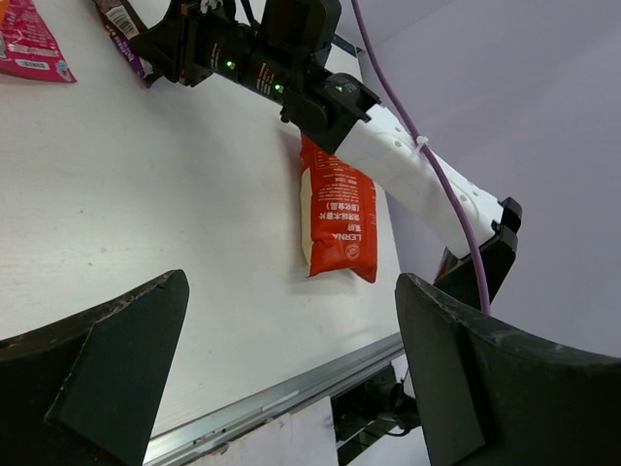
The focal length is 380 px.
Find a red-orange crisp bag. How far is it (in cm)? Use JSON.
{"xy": [337, 196], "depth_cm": 60.8}
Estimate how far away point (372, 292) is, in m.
0.777
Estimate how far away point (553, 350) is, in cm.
7.1
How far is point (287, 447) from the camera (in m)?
0.531
